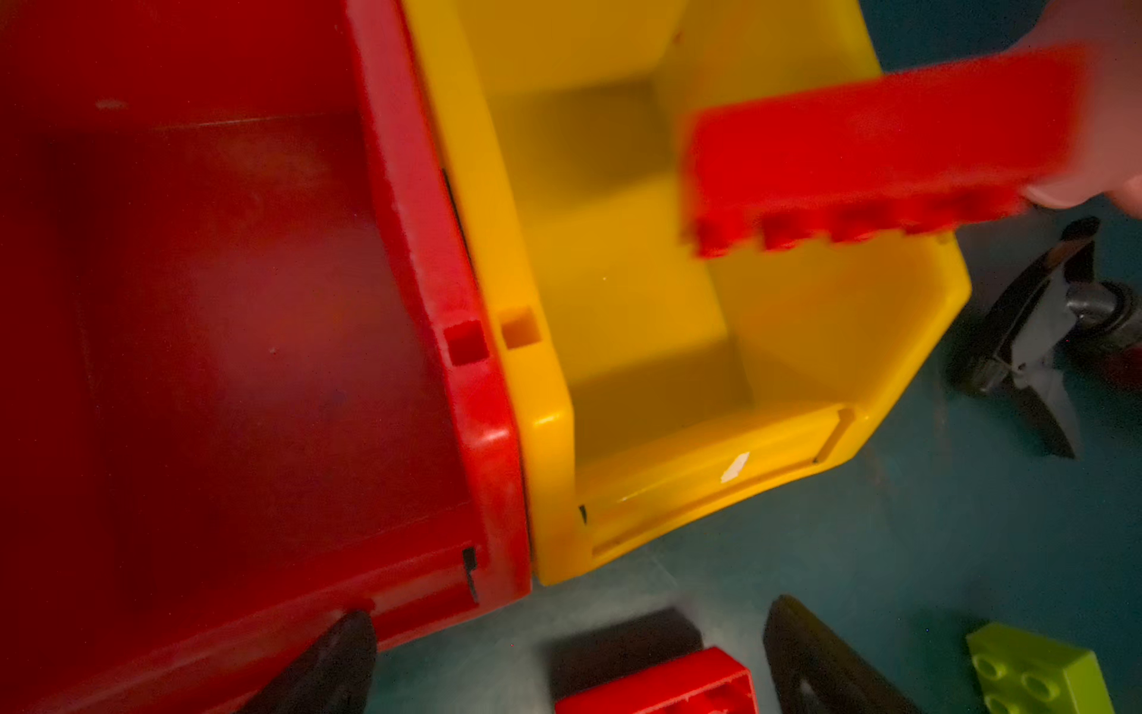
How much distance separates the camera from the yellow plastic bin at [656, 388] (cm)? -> 15.8 cm
